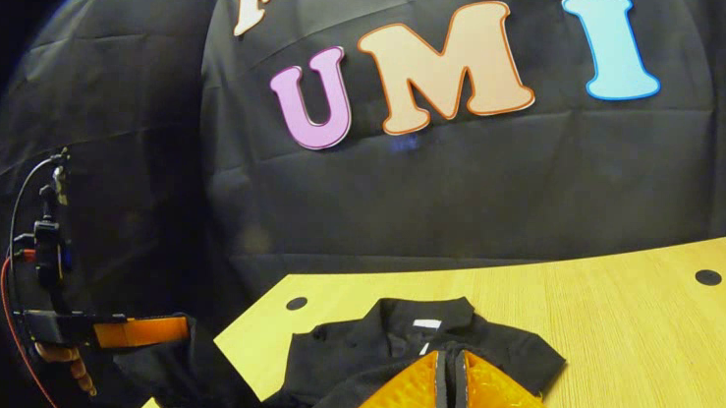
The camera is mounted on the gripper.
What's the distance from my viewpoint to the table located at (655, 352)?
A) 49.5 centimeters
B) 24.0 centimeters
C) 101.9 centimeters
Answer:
B)
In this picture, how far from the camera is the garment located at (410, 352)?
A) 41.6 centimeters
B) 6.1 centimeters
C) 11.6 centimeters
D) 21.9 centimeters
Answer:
A)
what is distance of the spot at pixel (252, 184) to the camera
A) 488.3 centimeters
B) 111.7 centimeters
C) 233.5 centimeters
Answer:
B)
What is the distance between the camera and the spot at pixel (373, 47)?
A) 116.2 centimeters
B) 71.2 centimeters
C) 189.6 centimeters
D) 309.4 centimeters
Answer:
B)
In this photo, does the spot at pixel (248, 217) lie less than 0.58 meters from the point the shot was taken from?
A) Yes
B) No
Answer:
B)
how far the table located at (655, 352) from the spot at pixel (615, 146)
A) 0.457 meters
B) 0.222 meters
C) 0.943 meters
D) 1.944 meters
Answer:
A)
